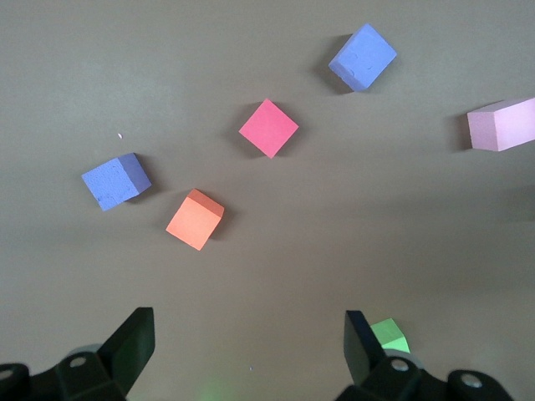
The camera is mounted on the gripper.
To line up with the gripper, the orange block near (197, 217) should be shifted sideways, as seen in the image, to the right.
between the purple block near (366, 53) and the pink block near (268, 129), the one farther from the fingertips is the purple block.
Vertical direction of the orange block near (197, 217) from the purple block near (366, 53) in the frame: down
